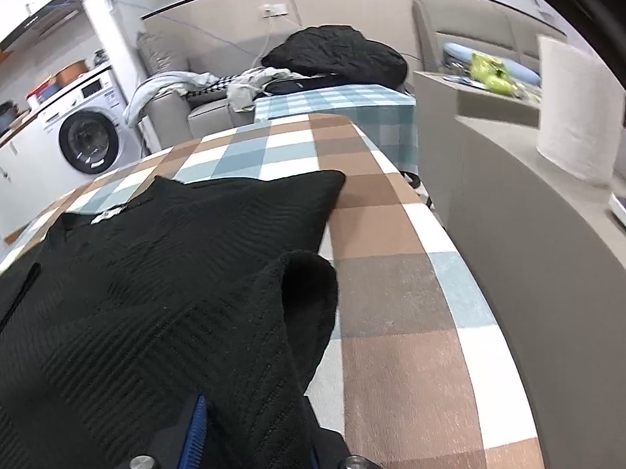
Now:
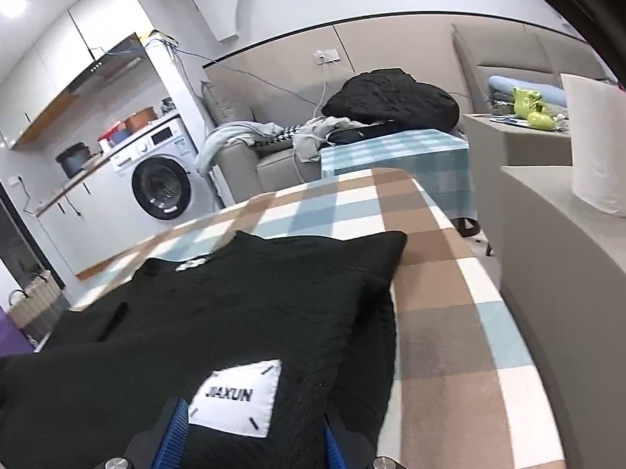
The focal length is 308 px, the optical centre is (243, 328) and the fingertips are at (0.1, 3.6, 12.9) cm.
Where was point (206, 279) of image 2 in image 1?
[121, 230]
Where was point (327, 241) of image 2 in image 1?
[254, 182]
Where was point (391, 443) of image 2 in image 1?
[334, 416]
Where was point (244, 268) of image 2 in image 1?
[161, 215]
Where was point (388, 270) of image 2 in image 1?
[323, 212]
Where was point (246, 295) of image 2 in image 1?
[161, 243]
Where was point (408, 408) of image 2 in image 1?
[352, 374]
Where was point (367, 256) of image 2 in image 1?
[299, 196]
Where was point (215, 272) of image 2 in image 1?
[130, 221]
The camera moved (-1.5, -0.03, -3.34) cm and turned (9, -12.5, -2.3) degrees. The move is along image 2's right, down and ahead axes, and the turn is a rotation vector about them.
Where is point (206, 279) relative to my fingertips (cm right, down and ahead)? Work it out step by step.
In image 1: (121, 230)
Lens distortion: too large to triangulate
Depth by eye ≈ 36.8 cm
Right of the camera = (x - centre x) × depth / focal length = (206 - 243) × 36.8 / 308 = -4.4 cm
Down from the camera = (y - centre y) × depth / focal length = (279 - 328) × 36.8 / 308 = -5.9 cm
From the fingertips = (right, down, depth) - fingertips = (-4.4, -5.9, 36.8) - (0.1, 3.6, 12.9) = (-4.5, -9.5, 23.9) cm
Between the fingers? no
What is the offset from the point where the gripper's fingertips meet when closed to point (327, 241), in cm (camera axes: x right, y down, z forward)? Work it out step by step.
In image 1: (254, 182)
Lens distortion: small
Without the rotation = (254, 182) rotated by (-9, 12.5, 2.3) degrees = (325, 236)
Parallax in y = 236 - 241 = -5 px, too small to triangulate
Depth by eye ≈ 31.7 cm
Right of the camera ≈ 9.2 cm
Down from the camera ≈ -9.5 cm
From the fingertips = (right, down, depth) - fingertips = (9.2, -9.5, 31.7) - (0.1, 3.6, 12.9) = (9.1, -13.1, 18.8) cm
Between the fingers? no
